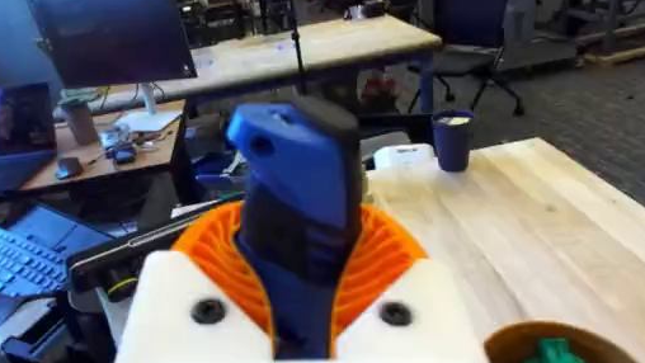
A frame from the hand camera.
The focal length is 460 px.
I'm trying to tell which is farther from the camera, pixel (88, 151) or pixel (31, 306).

pixel (88, 151)

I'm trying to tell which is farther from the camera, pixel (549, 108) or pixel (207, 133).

pixel (549, 108)

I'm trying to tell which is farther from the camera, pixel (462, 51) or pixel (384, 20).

pixel (462, 51)

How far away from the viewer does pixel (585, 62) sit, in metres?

4.03m

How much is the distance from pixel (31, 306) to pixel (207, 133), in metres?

2.34m

